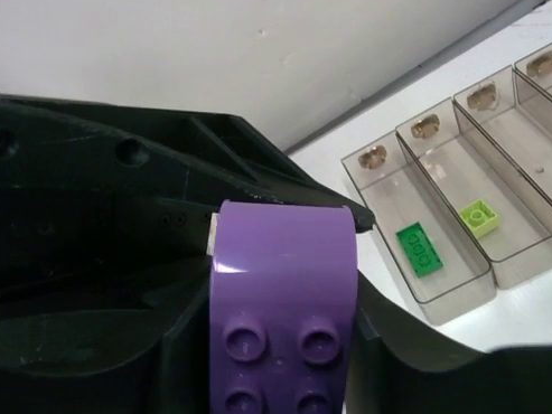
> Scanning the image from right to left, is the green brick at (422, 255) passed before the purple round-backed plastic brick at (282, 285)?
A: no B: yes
B
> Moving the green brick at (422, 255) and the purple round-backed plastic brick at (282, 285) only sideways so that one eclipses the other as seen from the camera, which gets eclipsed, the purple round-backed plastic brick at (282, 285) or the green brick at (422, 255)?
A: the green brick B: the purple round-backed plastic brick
A
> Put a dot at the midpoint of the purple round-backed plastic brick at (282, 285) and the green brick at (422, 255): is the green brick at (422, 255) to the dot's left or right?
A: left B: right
B
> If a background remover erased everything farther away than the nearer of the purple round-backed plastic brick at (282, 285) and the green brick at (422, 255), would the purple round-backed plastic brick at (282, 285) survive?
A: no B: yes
B
